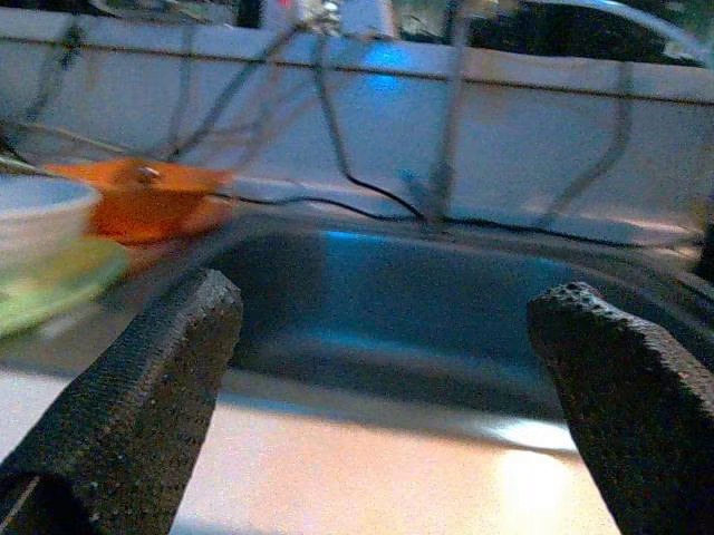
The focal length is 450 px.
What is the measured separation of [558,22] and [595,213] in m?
0.247

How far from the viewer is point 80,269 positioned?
33.5 centimetres

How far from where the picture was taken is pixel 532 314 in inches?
3.95

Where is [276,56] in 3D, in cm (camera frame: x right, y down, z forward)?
(-10.2, -26.3, 57.7)

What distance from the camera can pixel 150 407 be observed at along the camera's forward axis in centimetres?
6.4

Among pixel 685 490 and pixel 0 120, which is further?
pixel 0 120

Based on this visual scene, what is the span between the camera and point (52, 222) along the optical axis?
283 mm

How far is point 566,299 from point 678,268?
55.7 cm

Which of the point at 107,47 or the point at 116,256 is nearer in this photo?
the point at 116,256

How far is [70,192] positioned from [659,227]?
0.677 m

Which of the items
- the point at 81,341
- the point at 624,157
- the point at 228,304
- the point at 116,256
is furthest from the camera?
the point at 624,157

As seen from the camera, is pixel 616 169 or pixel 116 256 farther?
pixel 616 169

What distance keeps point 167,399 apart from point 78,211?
28.6cm

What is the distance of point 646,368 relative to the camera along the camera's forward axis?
0.225 ft

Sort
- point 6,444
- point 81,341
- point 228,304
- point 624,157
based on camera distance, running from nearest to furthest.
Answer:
point 228,304 < point 6,444 < point 81,341 < point 624,157

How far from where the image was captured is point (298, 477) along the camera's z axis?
180 millimetres

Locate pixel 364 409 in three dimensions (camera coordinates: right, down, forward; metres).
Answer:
(0.004, 0.075, 0.225)

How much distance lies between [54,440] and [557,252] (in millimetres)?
580

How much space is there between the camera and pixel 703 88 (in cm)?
52.6

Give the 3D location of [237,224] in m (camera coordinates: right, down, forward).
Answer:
(-0.145, -0.044, 0.550)

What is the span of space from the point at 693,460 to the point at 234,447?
0.568 feet

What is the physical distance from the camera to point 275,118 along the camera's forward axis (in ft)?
1.990

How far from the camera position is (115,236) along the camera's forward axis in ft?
1.411
